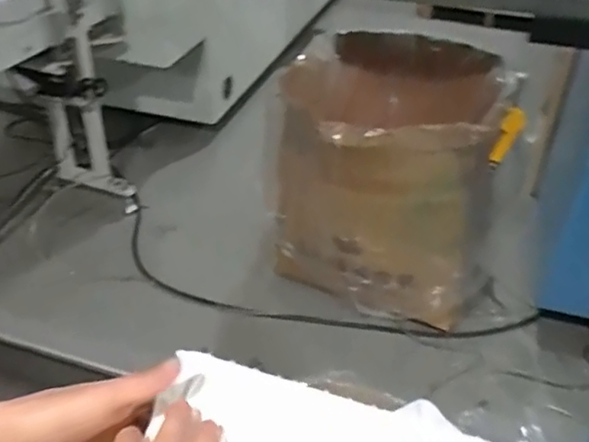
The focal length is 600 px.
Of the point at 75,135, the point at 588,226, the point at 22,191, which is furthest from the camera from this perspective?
the point at 75,135

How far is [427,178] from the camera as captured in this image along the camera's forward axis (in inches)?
59.35

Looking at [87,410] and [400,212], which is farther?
[400,212]

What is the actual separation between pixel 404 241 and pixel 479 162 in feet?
0.912

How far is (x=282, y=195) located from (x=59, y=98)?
0.889 meters

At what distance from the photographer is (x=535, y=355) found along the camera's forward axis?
1708 mm

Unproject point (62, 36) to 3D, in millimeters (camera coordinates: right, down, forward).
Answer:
(-696, -551, 1809)

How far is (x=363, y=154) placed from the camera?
1.478 metres

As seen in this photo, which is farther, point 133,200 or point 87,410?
point 133,200

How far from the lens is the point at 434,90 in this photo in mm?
1996

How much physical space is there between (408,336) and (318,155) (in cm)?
68.8

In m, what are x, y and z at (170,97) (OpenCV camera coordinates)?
(-0.547, -0.542, 2.660)

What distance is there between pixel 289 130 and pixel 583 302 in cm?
96.4

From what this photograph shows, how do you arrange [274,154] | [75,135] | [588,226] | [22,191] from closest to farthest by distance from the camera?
[588,226]
[274,154]
[22,191]
[75,135]

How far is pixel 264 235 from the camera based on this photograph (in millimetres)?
1987

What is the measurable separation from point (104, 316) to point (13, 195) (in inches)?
27.58

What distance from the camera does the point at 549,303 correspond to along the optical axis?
1.797 meters

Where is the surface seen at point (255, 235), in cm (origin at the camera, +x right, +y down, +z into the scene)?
(-12.9, 4.9, 200.3)

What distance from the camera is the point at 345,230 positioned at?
1615mm

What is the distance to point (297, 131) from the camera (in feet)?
5.665

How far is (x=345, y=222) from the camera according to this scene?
1.608 metres

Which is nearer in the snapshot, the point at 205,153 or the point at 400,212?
the point at 400,212

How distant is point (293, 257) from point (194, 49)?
3.363ft
